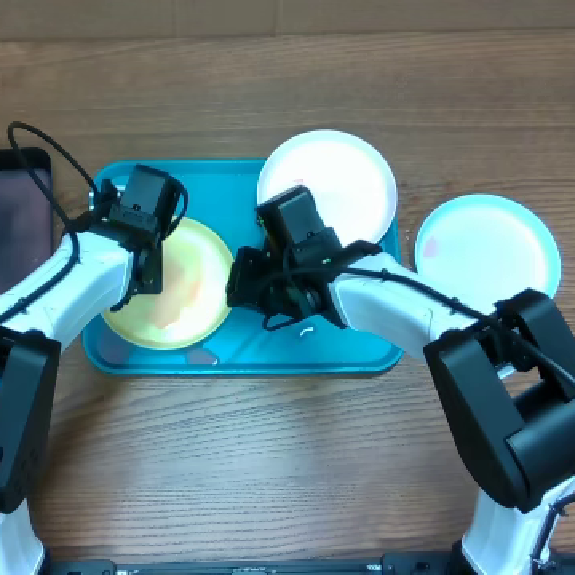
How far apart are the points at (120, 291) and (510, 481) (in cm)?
34.8
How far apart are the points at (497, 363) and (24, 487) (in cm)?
34.8
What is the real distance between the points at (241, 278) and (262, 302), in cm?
3.9
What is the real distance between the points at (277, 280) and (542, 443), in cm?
37.4
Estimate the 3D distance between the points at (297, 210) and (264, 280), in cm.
12.2
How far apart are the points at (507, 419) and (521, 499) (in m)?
0.054
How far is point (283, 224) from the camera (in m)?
0.748
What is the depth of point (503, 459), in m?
0.477
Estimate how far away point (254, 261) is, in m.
0.851
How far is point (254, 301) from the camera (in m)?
0.847
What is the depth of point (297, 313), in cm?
87.3
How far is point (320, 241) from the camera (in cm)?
74.4
